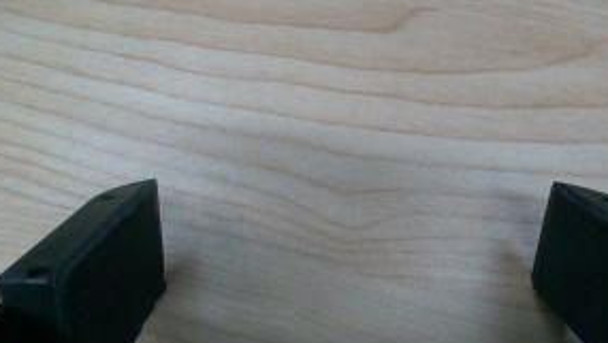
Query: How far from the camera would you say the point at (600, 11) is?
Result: 14.0 cm
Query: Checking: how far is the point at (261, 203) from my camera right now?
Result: 10.9 cm
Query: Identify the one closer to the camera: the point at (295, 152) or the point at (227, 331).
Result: The point at (227, 331)
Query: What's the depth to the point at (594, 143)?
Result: 11.7 cm
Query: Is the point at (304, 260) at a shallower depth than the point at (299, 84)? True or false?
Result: True
